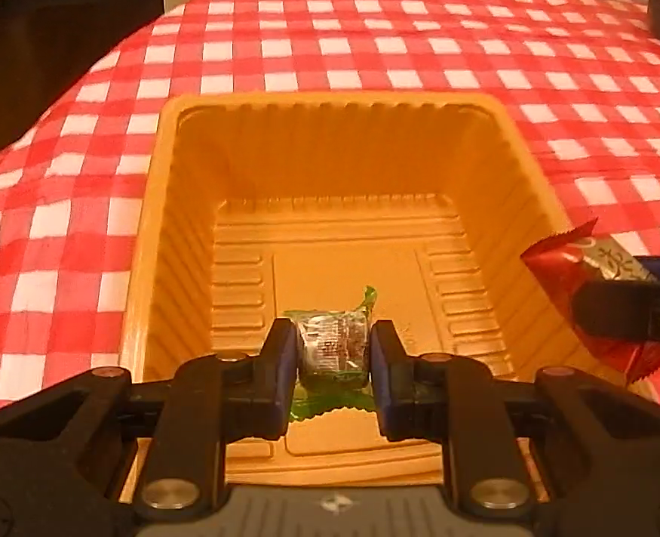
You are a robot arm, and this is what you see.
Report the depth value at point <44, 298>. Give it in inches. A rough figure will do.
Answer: roughly 12 in
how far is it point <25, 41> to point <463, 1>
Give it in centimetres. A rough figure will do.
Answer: roughly 211 cm
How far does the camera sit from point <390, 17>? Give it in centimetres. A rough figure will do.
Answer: roughly 57 cm
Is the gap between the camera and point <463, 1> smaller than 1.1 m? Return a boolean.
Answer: true
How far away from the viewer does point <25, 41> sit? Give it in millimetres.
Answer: roughly 1997 mm
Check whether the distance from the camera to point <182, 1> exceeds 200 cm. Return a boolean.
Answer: false
